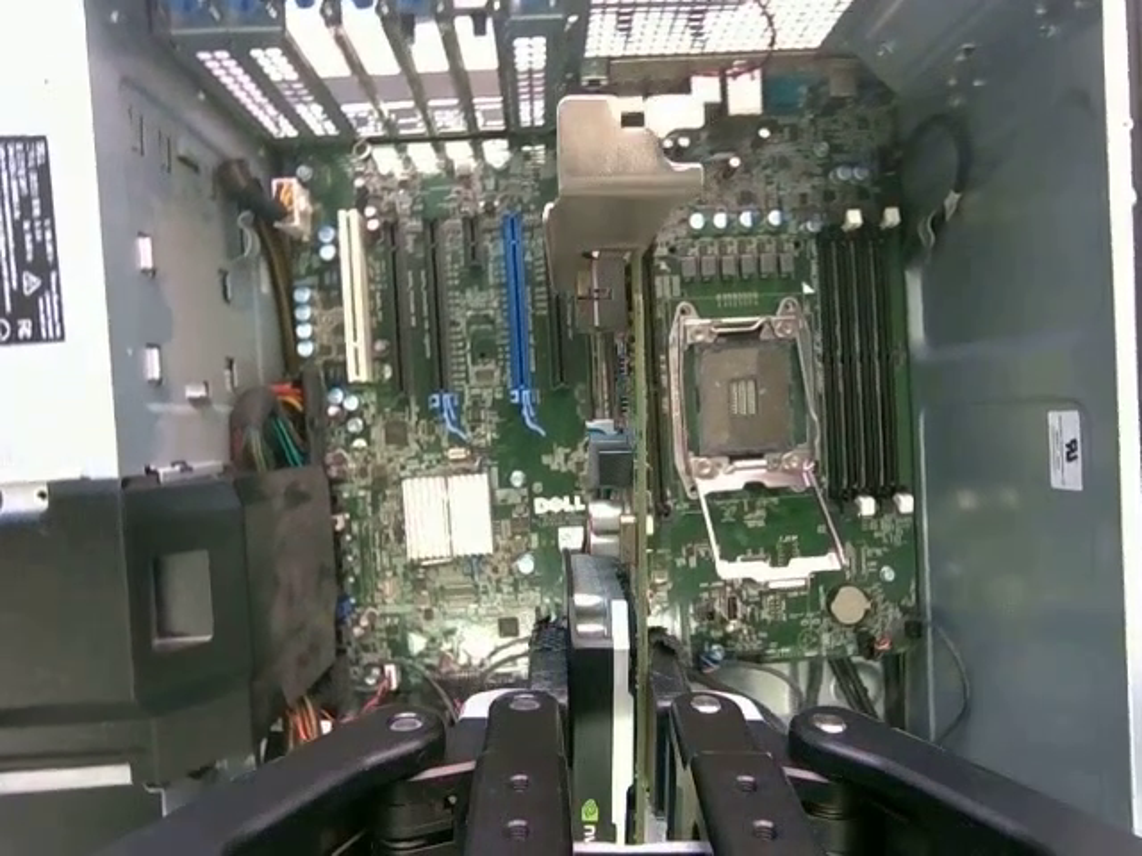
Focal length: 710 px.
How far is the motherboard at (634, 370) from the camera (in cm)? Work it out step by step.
Real size ≈ 30.2 cm
Edges: (328, 390), (905, 353)
Size in pixels = √((905 - 328)² + (390 - 353)²) = 578 px
Depth = focal length · real size / size in pixels = 710 · 30.2 / 578 = 37.1 cm
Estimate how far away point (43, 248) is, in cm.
21.6
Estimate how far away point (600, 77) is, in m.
0.340
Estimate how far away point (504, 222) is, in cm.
36.0
